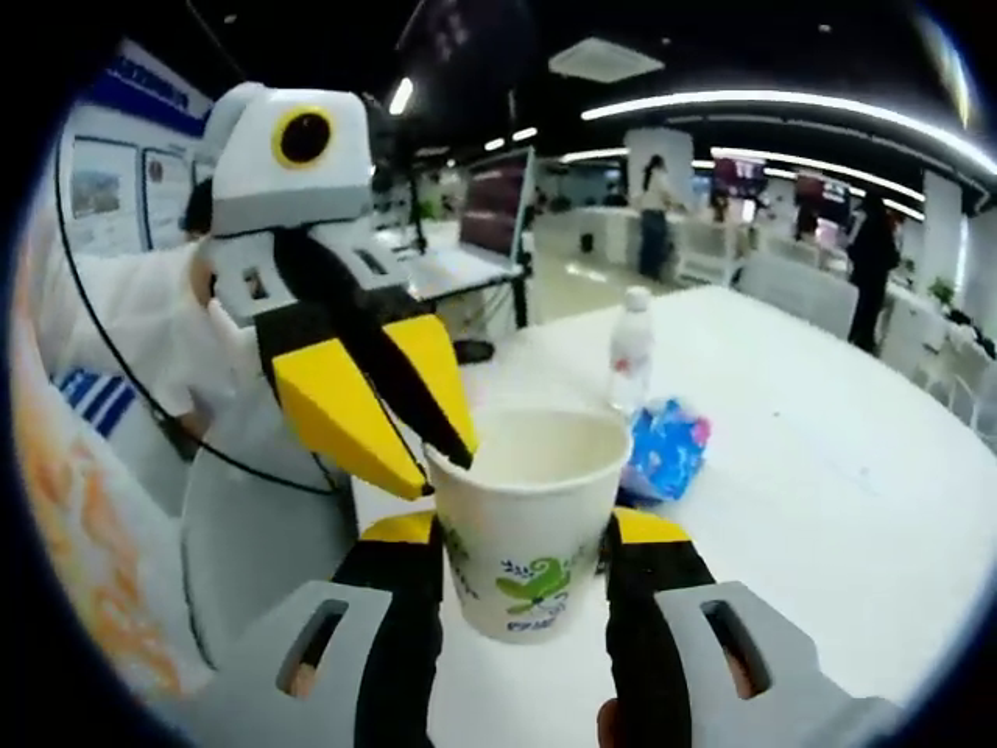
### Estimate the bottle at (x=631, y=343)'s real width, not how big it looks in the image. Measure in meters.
I'd say 0.055 m.

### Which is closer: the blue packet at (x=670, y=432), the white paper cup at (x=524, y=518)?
That's the white paper cup.

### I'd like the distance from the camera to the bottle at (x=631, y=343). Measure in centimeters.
Somewhere near 41.1 cm.

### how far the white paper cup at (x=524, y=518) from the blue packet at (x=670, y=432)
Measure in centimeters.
It's about 33.8 cm.

